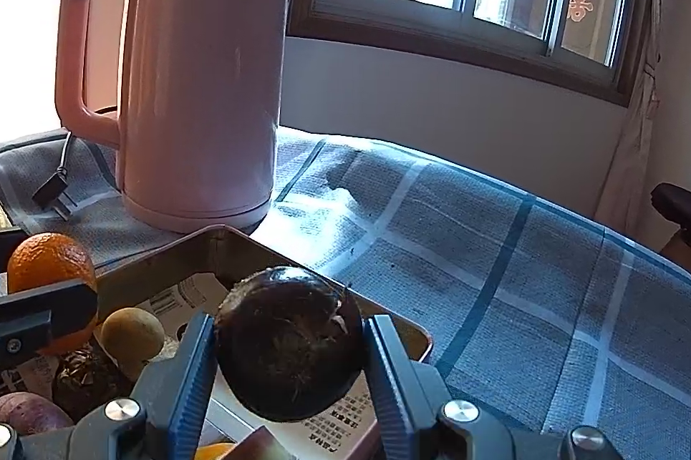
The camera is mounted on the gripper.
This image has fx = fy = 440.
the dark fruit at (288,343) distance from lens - 10.8 cm.
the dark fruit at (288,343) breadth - 4.0 cm.
